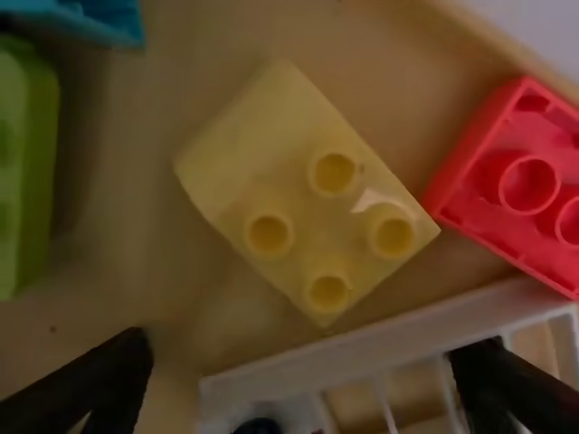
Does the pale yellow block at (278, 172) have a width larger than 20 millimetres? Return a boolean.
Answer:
true
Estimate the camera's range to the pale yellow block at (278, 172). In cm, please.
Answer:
7.3 centimetres
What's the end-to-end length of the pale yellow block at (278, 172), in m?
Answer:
0.050 metres
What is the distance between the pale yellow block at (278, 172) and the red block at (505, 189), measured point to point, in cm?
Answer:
5.2 centimetres
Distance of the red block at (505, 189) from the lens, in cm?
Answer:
8.0 centimetres
